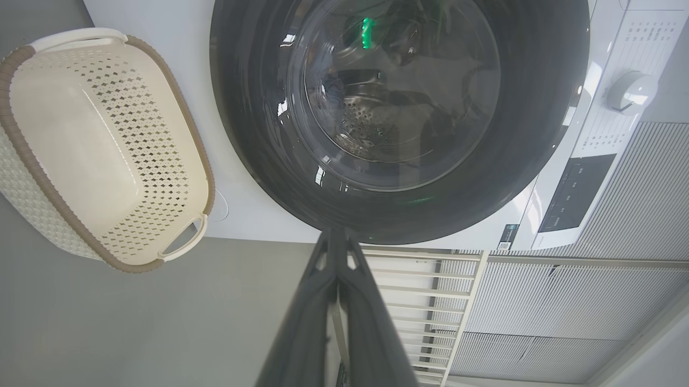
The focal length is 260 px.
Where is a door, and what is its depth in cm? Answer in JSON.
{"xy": [253, 107], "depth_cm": 36.3}
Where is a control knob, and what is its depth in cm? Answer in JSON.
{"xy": [629, 91], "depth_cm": 31.0}
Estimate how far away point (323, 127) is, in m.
0.429
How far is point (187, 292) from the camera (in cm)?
56.8
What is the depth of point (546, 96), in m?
0.304
